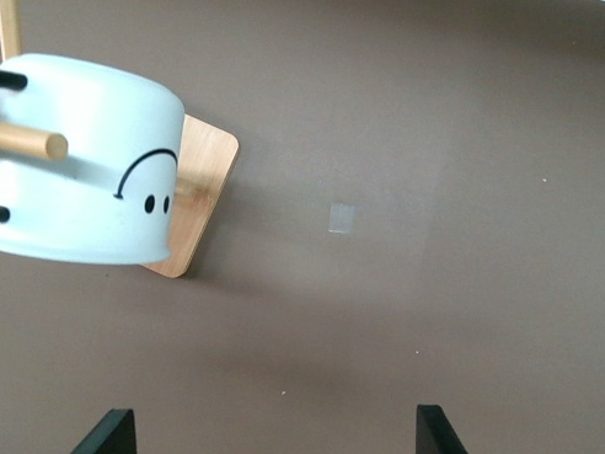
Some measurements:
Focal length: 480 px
Q: Must the end effector translate rightward to align with the cup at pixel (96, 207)? (yes/no)
A: No.
Q: Distance the end effector must still advance to draw even with the cup?
A: Approx. 5.7 cm.
Q: Need the vertical delta between the gripper's pointing axis and the cup in tool coordinates.
A: Around 7.1 cm up, I think.
